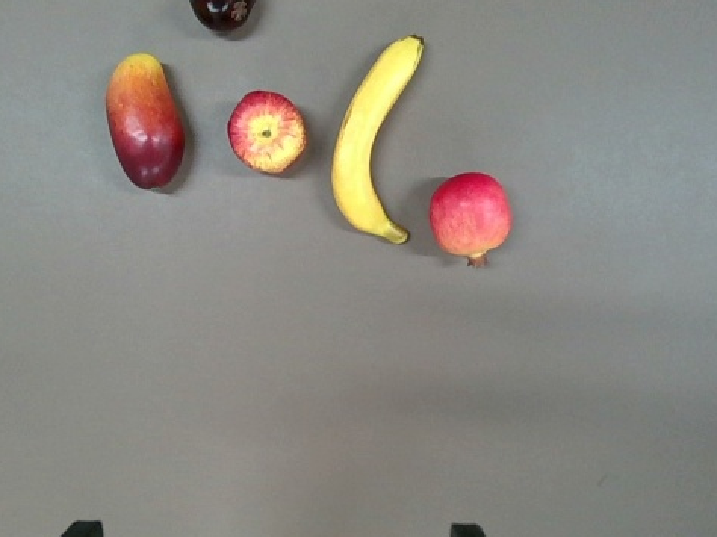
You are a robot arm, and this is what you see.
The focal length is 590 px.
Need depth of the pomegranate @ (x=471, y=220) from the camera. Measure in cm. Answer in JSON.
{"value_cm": 52.9}
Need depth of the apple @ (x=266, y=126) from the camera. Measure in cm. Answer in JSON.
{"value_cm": 52.4}
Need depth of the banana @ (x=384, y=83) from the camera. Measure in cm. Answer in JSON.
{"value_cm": 54.0}
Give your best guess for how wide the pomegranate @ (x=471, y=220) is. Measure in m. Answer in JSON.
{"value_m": 0.078}
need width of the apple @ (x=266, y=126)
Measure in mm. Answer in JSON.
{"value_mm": 70}
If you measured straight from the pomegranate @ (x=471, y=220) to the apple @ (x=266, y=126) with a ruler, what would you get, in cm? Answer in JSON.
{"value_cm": 20.2}
